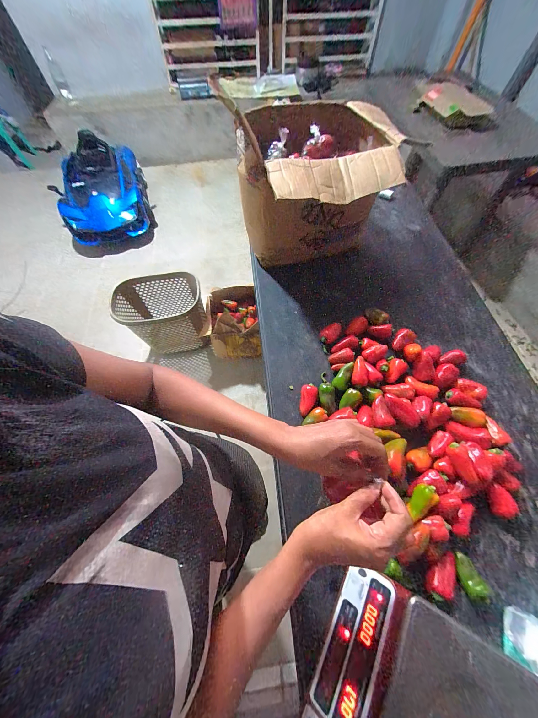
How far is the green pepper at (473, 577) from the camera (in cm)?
46.3
